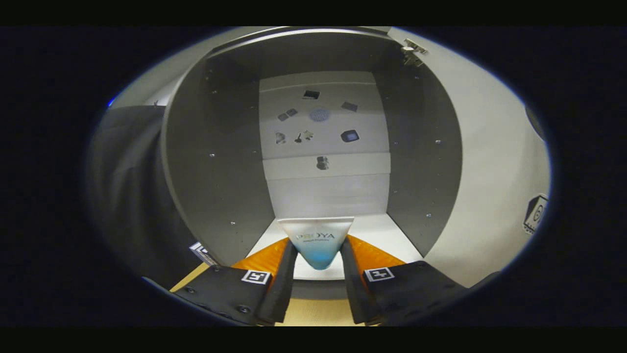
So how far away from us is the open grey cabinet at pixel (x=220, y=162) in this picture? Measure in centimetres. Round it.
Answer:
Depth: 26cm.
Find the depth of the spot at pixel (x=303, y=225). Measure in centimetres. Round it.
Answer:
Around 12cm.
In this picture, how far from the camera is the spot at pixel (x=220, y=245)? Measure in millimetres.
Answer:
It's roughly 230mm from the lens.
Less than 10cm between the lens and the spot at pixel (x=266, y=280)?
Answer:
yes
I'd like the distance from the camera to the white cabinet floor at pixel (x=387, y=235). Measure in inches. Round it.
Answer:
14in from the camera.
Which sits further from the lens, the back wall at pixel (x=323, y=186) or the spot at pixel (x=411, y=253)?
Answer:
The farther one is the back wall at pixel (x=323, y=186).
